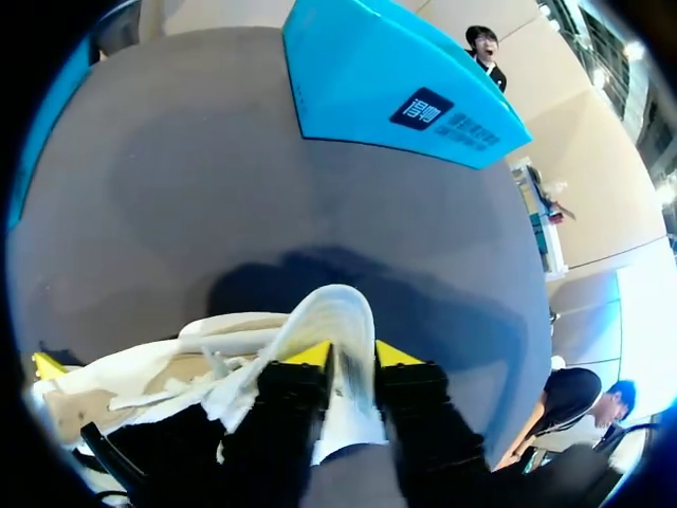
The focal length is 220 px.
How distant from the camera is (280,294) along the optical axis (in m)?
0.155

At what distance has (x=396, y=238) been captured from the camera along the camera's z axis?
0.219 metres

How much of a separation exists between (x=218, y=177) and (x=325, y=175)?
0.317 ft

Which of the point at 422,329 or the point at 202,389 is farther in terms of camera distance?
the point at 422,329

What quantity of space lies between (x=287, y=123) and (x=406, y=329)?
0.237 m

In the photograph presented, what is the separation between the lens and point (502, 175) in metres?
0.467

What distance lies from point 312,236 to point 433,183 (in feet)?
0.625

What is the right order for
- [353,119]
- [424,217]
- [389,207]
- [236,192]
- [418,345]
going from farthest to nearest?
[424,217]
[389,207]
[418,345]
[353,119]
[236,192]

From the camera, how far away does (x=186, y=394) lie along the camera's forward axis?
0.283ft

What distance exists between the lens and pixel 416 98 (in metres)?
0.164

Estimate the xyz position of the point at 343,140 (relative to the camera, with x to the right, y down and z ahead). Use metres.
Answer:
(-0.011, -0.128, 0.214)

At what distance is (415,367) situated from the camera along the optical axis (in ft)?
0.276

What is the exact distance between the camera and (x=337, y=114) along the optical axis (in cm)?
17.1

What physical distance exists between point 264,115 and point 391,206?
6.50 inches

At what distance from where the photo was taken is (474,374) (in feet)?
0.788

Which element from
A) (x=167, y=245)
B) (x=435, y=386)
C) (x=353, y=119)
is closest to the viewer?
(x=435, y=386)

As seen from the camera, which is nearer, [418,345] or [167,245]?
[167,245]

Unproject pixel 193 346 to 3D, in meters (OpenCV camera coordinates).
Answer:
(-0.095, 0.051, 0.100)

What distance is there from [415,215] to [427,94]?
133 mm

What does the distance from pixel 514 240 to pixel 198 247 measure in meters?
0.535

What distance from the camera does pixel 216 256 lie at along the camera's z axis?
13.7 centimetres

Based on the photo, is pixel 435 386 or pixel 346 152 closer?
pixel 435 386

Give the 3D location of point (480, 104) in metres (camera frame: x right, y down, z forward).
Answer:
(0.141, -0.173, 0.172)
